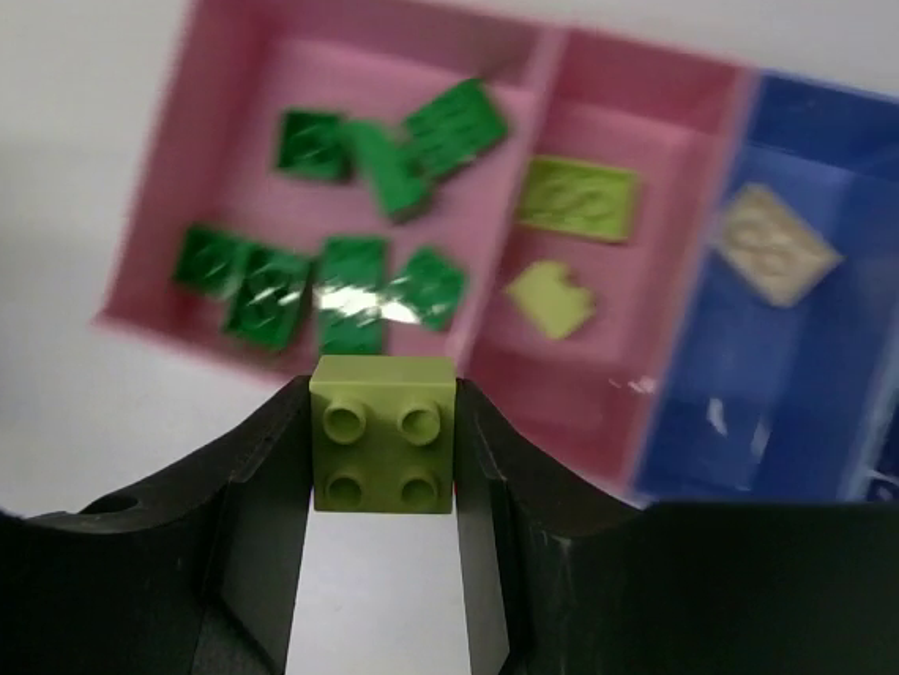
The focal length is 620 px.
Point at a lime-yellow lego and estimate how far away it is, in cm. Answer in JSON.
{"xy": [382, 437], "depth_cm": 13.0}
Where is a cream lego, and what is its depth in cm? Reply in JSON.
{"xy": [781, 245], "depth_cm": 26.5}
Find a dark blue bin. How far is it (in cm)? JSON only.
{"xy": [805, 398], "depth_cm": 26.0}
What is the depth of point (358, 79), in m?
0.312
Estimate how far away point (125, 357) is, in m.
0.327
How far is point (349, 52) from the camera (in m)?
0.308
